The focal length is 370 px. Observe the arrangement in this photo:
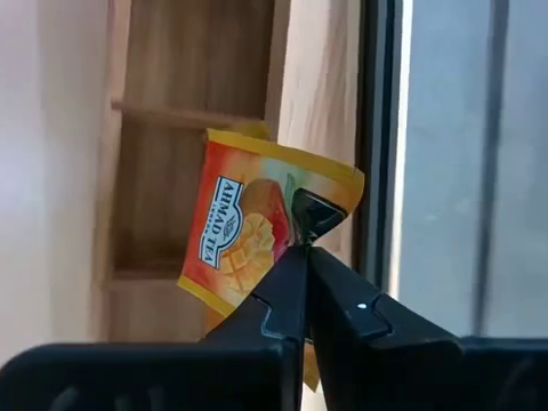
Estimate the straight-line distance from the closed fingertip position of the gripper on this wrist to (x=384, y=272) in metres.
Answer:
0.158

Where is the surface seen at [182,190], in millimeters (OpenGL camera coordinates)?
(-52, 9, -212)

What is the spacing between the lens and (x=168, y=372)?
3.4 centimetres

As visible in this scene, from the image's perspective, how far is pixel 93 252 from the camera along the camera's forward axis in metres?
0.203

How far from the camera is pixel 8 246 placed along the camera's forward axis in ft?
0.620

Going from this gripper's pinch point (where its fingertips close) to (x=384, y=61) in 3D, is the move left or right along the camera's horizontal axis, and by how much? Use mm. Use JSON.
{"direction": "right", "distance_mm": 58}

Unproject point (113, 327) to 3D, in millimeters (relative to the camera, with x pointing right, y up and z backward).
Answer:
(-91, -69, -210)

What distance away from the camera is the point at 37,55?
0.603ft

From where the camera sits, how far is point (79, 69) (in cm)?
19.1

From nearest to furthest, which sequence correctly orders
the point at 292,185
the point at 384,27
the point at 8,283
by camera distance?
the point at 292,185
the point at 8,283
the point at 384,27

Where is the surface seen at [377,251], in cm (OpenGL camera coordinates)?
(6.9, -3.1, -24.8)

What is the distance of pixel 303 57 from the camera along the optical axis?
0.232 metres

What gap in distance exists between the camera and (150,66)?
19.9 centimetres

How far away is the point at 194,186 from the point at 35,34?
108mm

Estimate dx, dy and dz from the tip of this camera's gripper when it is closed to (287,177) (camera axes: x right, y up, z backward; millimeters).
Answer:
(-7, 27, -5)

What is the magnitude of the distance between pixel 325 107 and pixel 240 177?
136 millimetres

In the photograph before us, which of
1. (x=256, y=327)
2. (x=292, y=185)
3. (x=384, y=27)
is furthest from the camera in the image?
(x=384, y=27)

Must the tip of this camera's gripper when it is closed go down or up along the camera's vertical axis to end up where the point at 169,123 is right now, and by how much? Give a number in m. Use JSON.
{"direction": "up", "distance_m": 0.063}

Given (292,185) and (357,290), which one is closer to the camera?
(357,290)

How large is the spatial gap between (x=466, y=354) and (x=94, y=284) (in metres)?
0.208

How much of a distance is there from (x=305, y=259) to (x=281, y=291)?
0.068 feet

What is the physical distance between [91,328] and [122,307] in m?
0.020

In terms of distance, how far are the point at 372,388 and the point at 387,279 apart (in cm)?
20.5

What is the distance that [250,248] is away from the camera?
121 millimetres

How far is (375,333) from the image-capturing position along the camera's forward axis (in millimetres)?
61

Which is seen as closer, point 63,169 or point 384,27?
point 63,169

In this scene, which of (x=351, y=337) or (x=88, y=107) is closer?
(x=351, y=337)
